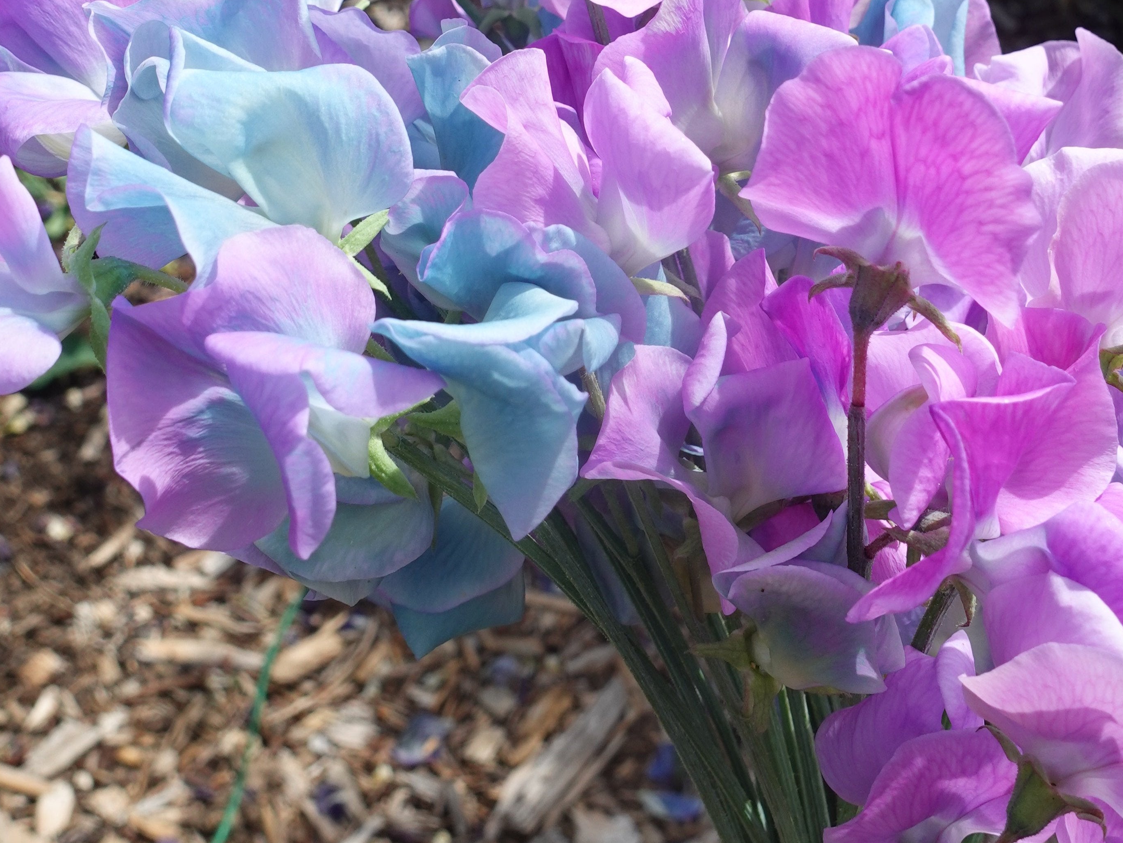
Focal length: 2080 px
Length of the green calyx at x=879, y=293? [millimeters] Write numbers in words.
Twenty-three millimetres.

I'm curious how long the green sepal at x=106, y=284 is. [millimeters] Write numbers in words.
Eighteen millimetres.

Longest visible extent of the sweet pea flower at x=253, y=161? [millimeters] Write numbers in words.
Forty-six millimetres.

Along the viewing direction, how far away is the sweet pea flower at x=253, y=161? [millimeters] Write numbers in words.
Two hundred eighty-two millimetres.

